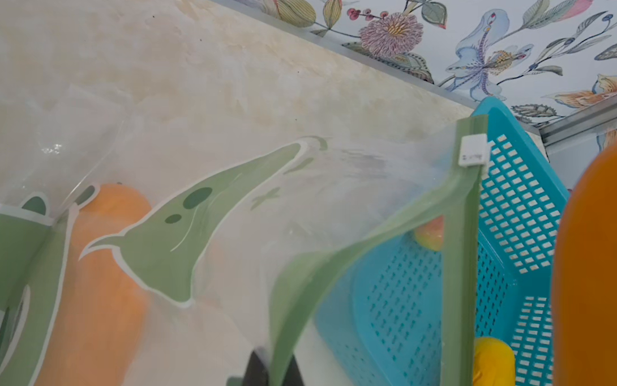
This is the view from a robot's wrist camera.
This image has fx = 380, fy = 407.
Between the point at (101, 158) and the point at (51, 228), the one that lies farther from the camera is the point at (101, 158).
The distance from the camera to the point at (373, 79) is 51.3 centimeters.
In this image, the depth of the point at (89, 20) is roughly 30.7 centimeters.
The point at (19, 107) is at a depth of 25.8 centimeters.
